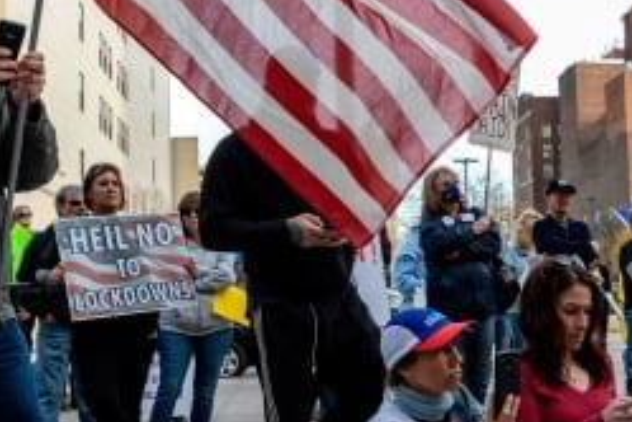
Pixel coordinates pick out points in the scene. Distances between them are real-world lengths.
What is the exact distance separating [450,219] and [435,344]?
459 centimetres

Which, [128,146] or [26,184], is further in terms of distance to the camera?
[128,146]

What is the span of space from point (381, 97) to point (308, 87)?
0.76 ft

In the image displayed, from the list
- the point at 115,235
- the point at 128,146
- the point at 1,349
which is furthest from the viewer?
the point at 128,146

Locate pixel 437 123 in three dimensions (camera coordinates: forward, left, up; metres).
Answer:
(3.80, -0.38, 0.27)

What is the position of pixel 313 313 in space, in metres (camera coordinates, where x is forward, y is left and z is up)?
(5.01, 0.01, -0.42)

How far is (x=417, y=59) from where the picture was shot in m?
3.83

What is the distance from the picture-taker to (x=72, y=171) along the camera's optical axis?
157 ft

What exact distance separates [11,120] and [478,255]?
505 cm

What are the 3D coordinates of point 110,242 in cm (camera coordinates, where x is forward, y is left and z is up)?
(775, 127, -20)

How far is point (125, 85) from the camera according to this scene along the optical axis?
63722 mm

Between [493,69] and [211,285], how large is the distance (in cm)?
481

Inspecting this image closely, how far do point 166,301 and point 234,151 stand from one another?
8.11 ft

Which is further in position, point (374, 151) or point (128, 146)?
point (128, 146)

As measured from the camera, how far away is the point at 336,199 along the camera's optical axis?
382 cm

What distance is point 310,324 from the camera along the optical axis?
16.4 feet

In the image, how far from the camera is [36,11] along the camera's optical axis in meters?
3.63

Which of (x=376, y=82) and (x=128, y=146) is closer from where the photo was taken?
(x=376, y=82)

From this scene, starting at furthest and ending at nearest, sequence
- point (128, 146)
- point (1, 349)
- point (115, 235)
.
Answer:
point (128, 146), point (115, 235), point (1, 349)

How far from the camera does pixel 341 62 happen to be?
12.7ft

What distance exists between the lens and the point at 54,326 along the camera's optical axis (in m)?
8.40

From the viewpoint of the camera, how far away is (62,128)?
45.9 m

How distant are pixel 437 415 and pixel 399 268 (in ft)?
16.5
